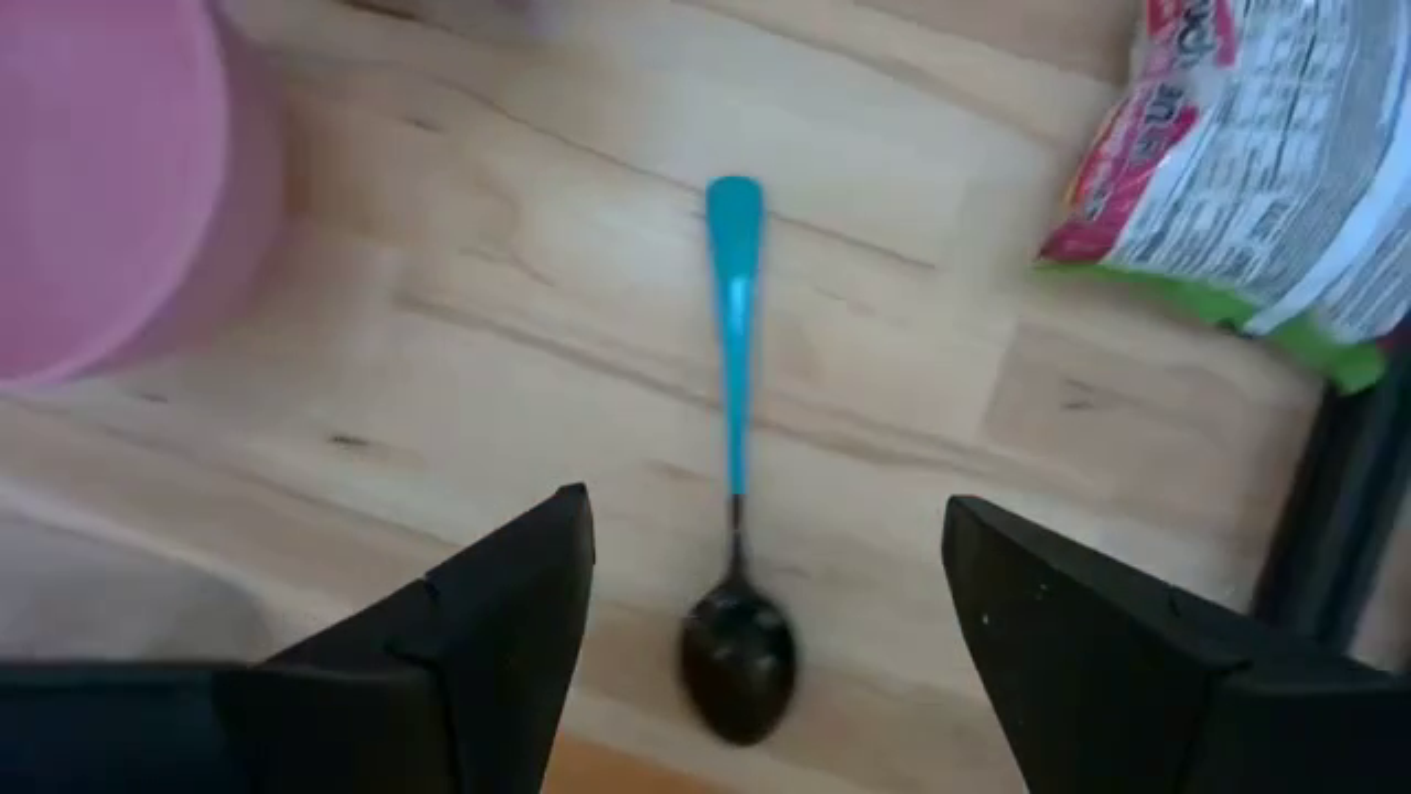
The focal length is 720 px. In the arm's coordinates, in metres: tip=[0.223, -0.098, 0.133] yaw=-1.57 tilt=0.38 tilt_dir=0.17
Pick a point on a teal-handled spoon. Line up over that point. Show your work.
Teal-handled spoon: at (733, 398)
Where the gripper would land: (763, 457)
Gap right in the image ≈ -0.011 m
Gap up in the image ≈ 0.021 m
Image right, in the arm's axes = (cos(yaw), sin(yaw)) = (cos(-1.57), sin(-1.57)) = (0.001, -1.000)
Image up, in the arm's axes = (-sin(yaw), cos(yaw)) = (1.000, 0.001)
Move = gap right × image right + gap up × image up = -0.011 × (0.001, -1.000) + 0.021 × (1.000, 0.001) = (0.021, 0.011) m
Goal = tip + move = (0.223, -0.098) + (0.021, 0.011) = (0.244, -0.087) m
Distance to move = √(0.021² + 0.011²) = 0.024 m
Already lined up (within 0.02 m)? 0.024 ≥ 0.02, so no
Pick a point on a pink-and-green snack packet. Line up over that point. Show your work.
Pink-and-green snack packet: at (1257, 177)
Where the gripper would land: (763, 457)
Gap right in the image ≈ 0.147 m
Gap up in the image ≈ 0.087 m
Image right, in the arm's axes = (cos(yaw), sin(yaw)) = (cos(-1.57), sin(-1.57)) = (0.001, -1.000)
Image up, in the arm's axes = (-sin(yaw), cos(yaw)) = (1.000, 0.001)
Move = gap right × image right + gap up × image up = 0.147 × (0.001, -1.000) + 0.087 × (1.000, 0.001) = (0.087, -0.147) m
Goal = tip + move = (0.223, -0.098) + (0.087, -0.147) = (0.310, -0.245) m
Distance to move = √(0.087² + (-0.147)²) = 0.171 m
Already lined up (within 0.02 m)? 0.171 ≥ 0.02, so no
